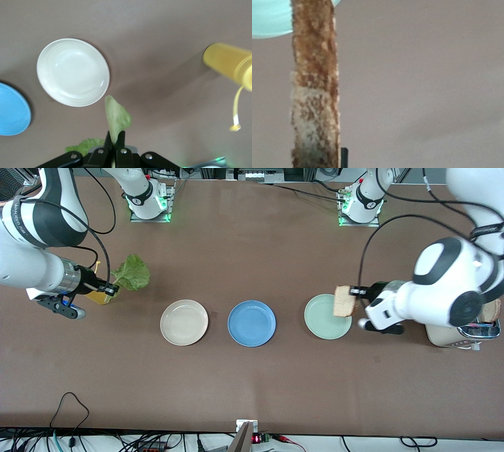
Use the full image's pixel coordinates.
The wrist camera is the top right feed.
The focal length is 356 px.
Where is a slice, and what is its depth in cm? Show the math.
Pixel: (315, 104)
Endpoints: (292, 79), (338, 79)
Size in pixels = 338 - 292 = 46 px
Physical size ≈ 1.7 cm
Depth = focal length · physical size / size in pixels = 356 · 1.7 / 46 = 13.2 cm
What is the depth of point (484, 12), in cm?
54.6
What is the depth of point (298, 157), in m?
0.130
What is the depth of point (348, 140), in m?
0.615
